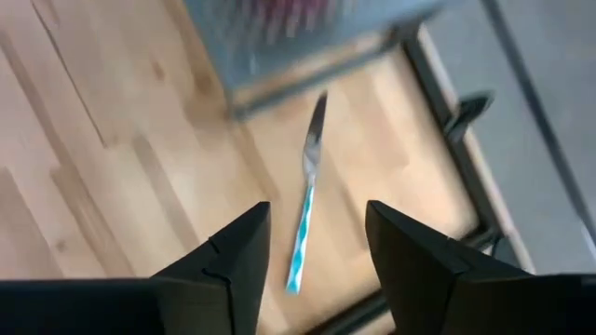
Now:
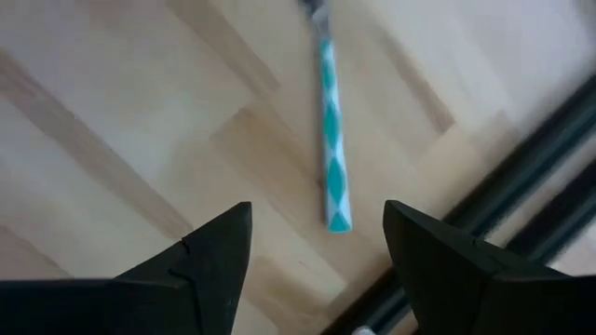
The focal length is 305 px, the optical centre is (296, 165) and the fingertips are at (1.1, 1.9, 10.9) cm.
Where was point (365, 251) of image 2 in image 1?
[305, 308]
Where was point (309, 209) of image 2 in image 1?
[278, 274]
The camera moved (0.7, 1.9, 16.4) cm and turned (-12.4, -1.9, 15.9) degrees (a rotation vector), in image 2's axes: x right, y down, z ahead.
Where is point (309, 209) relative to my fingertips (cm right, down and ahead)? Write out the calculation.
Same point in image 1: (278, 274)
Lens distortion: small
With the camera's turn undone = (278, 274) rotated by (12.4, 1.9, -15.9) degrees = (309, 204)
Disparity in y = 204 - 209 = -5 px, too small to triangulate
Estimated depth ≈ 20.2 cm
Right of the camera = (x - centre x) × depth / focal length = (309 - 296) × 20.2 / 305 = 0.9 cm
Down from the camera = (y - centre y) × depth / focal length = (209 - 165) × 20.2 / 305 = 2.9 cm
From the fingertips = (right, down, depth) - fingertips = (0.9, 2.9, 20.2) - (1.1, 1.9, 10.9) = (-0.2, 1.0, 9.3) cm
Between the fingers? no
